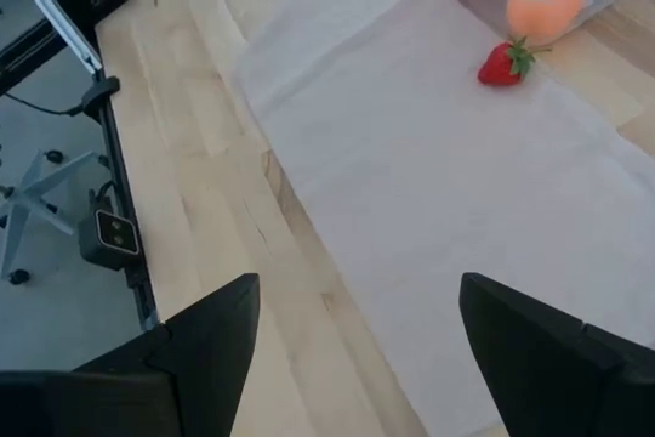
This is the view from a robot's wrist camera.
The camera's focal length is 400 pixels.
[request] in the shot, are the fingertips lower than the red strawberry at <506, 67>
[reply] yes
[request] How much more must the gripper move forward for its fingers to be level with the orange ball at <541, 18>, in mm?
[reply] 244 millimetres
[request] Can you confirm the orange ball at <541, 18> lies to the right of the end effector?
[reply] yes
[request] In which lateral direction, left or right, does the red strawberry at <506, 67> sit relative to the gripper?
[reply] right
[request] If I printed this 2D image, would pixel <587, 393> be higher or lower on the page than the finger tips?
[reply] lower
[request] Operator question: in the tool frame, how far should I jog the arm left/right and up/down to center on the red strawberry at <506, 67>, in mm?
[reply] right 132 millimetres, then up 61 millimetres
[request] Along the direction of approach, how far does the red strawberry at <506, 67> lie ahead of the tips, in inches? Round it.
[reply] 10 inches
